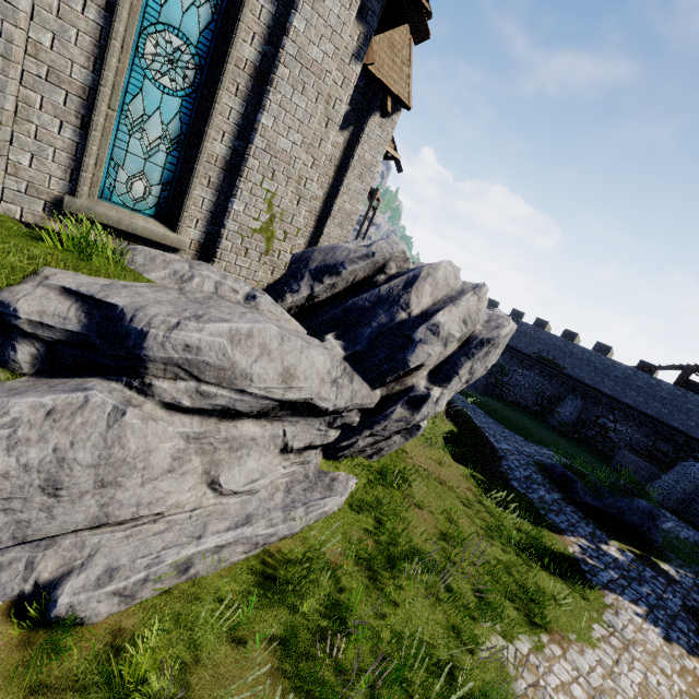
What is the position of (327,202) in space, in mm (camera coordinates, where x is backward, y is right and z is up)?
(-10516, -674, 4420)

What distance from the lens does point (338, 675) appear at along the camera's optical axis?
493 centimetres

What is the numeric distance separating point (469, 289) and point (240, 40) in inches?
240

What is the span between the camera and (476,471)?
1360 cm

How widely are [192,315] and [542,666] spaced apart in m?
9.04

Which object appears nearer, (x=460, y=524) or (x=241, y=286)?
(x=241, y=286)

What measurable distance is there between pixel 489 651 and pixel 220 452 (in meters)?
6.33

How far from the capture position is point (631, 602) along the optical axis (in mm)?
10016

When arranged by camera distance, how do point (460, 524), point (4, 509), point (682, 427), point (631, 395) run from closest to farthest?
point (4, 509), point (460, 524), point (682, 427), point (631, 395)

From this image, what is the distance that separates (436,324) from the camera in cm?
704

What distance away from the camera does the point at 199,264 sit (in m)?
5.82

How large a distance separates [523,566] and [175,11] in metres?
13.8

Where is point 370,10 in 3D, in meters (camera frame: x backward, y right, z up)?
(-6.21, 0.38, 6.03)

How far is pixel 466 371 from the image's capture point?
810cm

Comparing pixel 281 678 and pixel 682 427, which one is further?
pixel 682 427

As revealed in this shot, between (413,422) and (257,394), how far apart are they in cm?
431

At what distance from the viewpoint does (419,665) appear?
5.30 metres

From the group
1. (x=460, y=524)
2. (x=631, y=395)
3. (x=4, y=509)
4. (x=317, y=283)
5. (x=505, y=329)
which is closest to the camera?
(x=4, y=509)

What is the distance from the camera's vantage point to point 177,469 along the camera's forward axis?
15.5ft

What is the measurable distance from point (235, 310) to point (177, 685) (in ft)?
15.1

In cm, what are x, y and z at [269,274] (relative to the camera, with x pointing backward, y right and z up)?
(-737, -169, 158)

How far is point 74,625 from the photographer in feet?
12.7

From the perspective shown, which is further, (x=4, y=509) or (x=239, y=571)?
(x=239, y=571)
